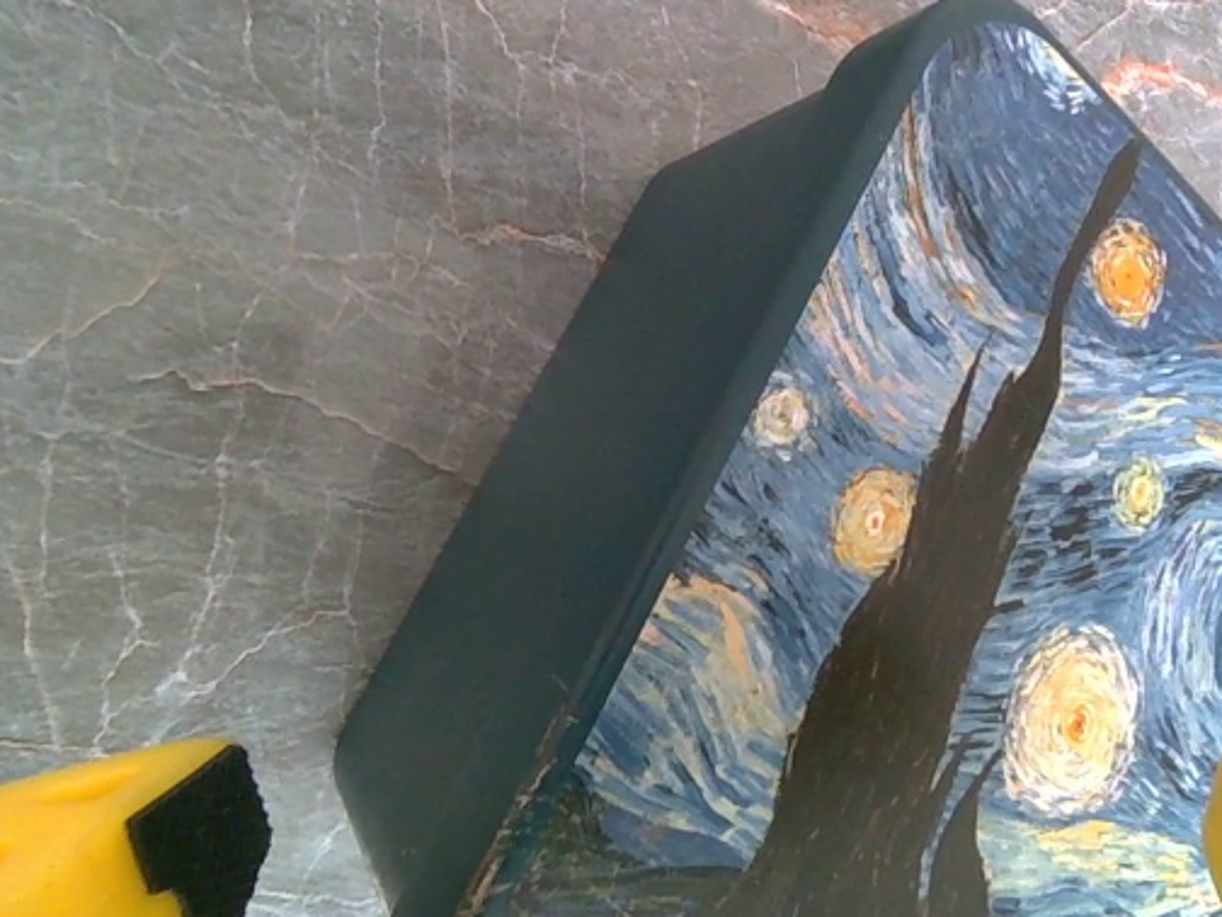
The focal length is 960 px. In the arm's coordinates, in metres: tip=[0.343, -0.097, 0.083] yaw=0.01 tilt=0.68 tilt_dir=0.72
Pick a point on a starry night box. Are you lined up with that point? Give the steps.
Starry night box: at (932, 498)
Where the gripper would land if lowered straight down: (730, 787)
Offset right in the image ≈ 0.024 m
Offset up in the image ≈ 0.027 m
Image right, in the arm's axes = (cos(yaw), sin(yaw)) = (cos(0.01), sin(0.01)) = (1.000, 0.010)
Image up, in the arm's axes = (-sin(yaw), cos(yaw)) = (-0.010, 1.000)
Move = offset right × image right + offset up × image up = 0.024 × (1.000, 0.010) + 0.027 × (-0.010, 1.000) = (0.024, 0.027) m
New position = tip + move = (0.343, -0.097) + (0.024, 0.027) = (0.367, -0.070) m
Distance to move = √(0.024² + 0.027²) = 0.036 m
Lined up (within 0.02 m)? 0.036 ≥ 0.02, so no
